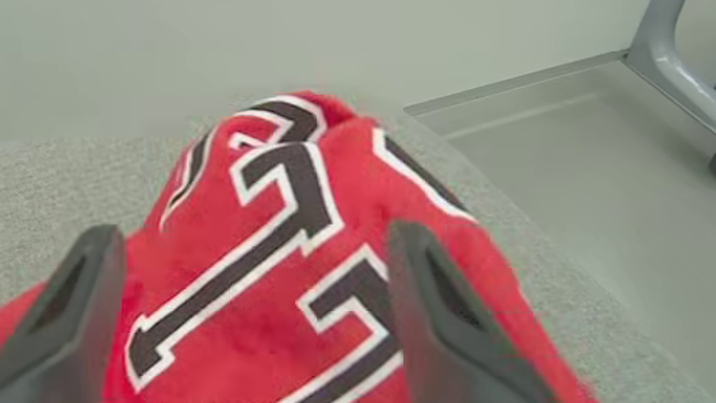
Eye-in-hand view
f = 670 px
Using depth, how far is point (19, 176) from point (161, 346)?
That's roughly 0.148 metres.
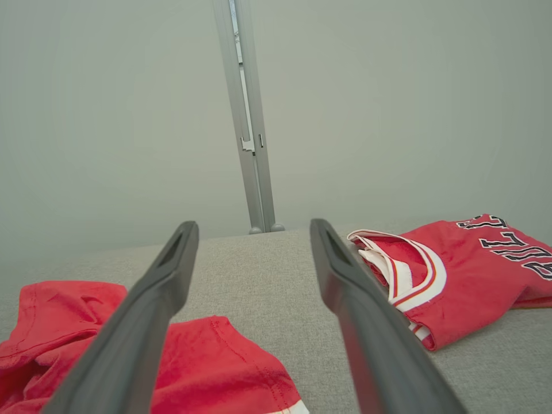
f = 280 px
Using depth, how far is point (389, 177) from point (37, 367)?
That's roughly 0.796 metres.
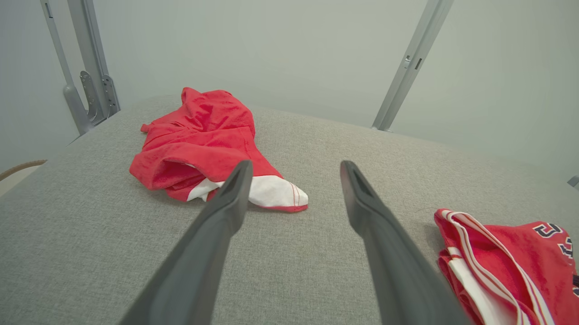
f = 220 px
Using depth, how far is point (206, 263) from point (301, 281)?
That's roughly 0.172 metres.
